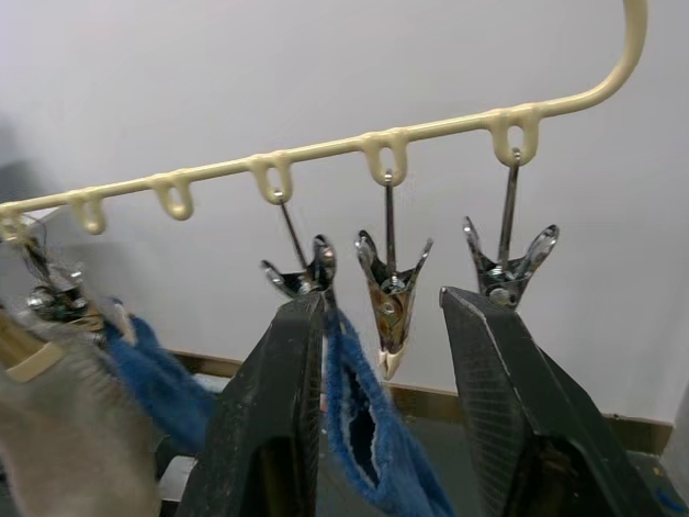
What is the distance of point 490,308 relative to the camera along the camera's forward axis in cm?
8.4

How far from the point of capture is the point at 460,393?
95mm

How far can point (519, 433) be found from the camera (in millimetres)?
65

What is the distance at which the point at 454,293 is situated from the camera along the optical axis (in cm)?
9.9

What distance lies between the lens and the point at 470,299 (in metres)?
0.092

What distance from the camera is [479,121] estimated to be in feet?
0.688

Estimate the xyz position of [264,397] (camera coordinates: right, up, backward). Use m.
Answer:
(-0.012, -0.022, -0.067)

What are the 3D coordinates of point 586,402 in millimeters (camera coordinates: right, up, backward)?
(37, -22, -65)

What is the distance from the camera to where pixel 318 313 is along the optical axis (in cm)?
9.3

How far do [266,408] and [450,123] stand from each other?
0.614ft

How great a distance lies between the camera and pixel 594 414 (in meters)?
0.063
